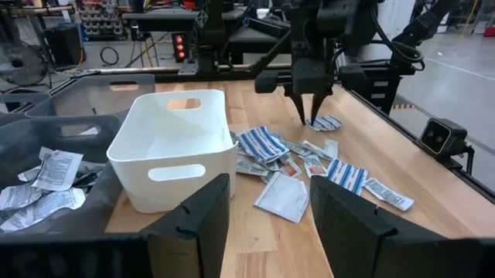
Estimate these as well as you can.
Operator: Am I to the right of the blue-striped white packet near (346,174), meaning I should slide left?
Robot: nope
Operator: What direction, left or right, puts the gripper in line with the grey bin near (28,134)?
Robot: Left, that's it.
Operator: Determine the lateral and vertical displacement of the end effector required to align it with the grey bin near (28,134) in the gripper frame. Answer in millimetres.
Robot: The sideways and vertical offset from the gripper's axis to the grey bin near (28,134) is 300 millimetres to the left and 47 millimetres down.
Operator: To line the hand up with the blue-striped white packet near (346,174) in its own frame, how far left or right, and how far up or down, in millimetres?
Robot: Move the gripper 124 millimetres to the right and 107 millimetres down.
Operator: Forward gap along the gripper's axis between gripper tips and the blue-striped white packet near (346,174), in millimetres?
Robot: Estimated 216 millimetres.
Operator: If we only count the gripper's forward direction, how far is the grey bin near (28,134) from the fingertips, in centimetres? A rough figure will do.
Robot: 21 centimetres along the approach axis.
